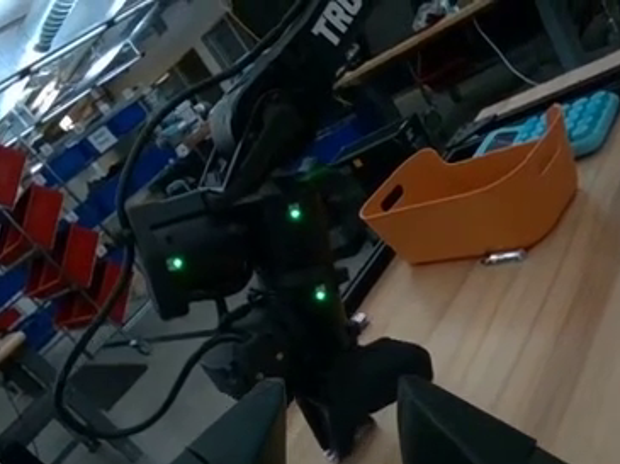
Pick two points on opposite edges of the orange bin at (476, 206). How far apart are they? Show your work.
True span: about 20.1 cm
Edge pixels: (375, 231), (575, 165)
Span in pixels = sqrt((575 - 375)^2 + (231 - 165)^2) = 211 px
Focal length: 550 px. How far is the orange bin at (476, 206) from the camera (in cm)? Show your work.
Depth = focal length * true span / span in pixels = 550 * 20.1 / 211 = 52.4 cm
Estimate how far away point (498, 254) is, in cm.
52.7
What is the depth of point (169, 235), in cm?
33.8
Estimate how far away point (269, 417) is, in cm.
8.7
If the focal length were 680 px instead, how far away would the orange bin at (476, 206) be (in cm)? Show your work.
Depth = focal length * true span / span in pixels = 680 * 20.1 / 211 = 64.8 cm
